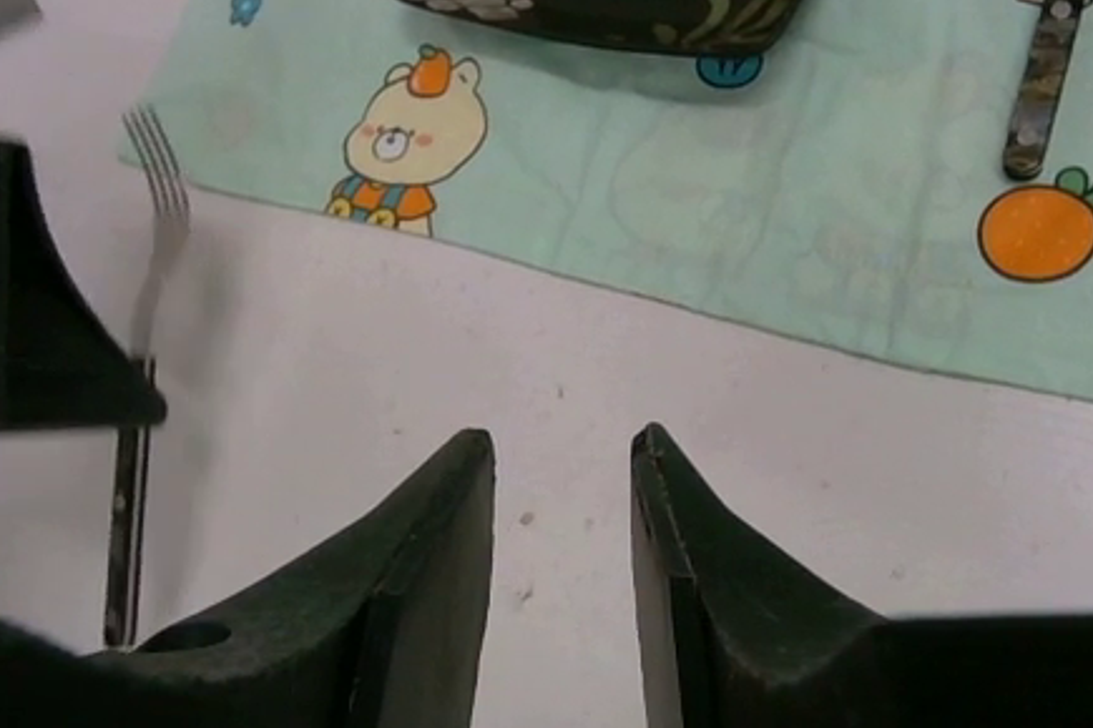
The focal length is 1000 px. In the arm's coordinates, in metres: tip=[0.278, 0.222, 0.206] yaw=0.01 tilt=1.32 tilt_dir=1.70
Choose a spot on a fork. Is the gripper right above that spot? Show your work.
Fork: pixel (169, 194)
Going straight down, the gripper lands at: (844, 603)
Offset right in the picture: about -0.312 m
Offset up in the picture: about 0.221 m
Picture right, in the arm's axes = (cos(yaw), sin(yaw)) = (cos(0.01), sin(0.01)) = (1.000, 0.010)
Picture up, in the arm's axes = (-sin(yaw), cos(yaw)) = (-0.010, 1.000)
Move = offset right * picture right + offset up * picture up = -0.312 * (1.000, 0.010) + 0.221 * (-0.010, 1.000) = (-0.314, 0.218) m
New position = tip + move = (0.278, 0.222) + (-0.314, 0.218) = (-0.036, 0.440) m
Distance to move = sqrt((-0.314)^2 + 0.218^2) = 0.382 m
Lined up (within 0.02 m)? 0.382 >= 0.02, so no
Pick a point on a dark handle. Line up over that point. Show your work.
Dark handle: pixel (124, 566)
Going straight down, the gripper lands at: (844, 603)
Offset right in the picture: about -0.307 m
Offset up in the picture: about 0.037 m
Picture right, in the arm's axes = (cos(yaw), sin(yaw)) = (cos(0.01), sin(0.01)) = (1.000, 0.010)
Picture up, in the arm's axes = (-sin(yaw), cos(yaw)) = (-0.010, 1.000)
Move = offset right * picture right + offset up * picture up = -0.307 * (1.000, 0.010) + 0.037 * (-0.010, 1.000) = (-0.307, 0.034) m
New position = tip + move = (0.278, 0.222) + (-0.307, 0.034) = (-0.029, 0.256) m
Distance to move = sqrt((-0.307)^2 + 0.034^2) = 0.309 m
Lined up to begin with (within 0.02 m)? 0.309 >= 0.02, so no
